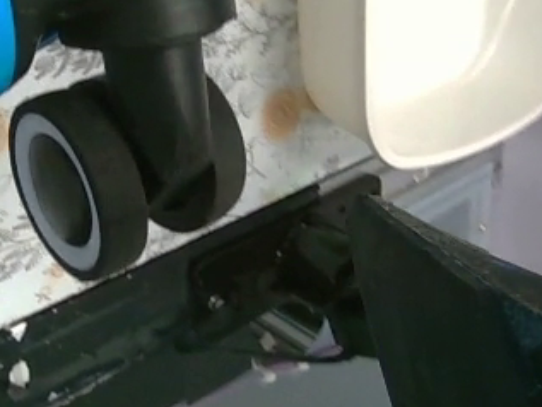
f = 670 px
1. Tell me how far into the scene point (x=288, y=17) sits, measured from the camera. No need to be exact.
46 cm from the camera.
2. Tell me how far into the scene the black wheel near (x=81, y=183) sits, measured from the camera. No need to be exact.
17 cm from the camera.
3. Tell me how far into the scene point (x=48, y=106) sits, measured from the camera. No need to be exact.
16 cm from the camera.
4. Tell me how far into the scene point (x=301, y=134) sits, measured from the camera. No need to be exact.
51 cm from the camera.
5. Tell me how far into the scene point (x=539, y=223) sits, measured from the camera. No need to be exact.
72 cm from the camera.
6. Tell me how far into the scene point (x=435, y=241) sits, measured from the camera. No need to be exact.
12 cm from the camera.
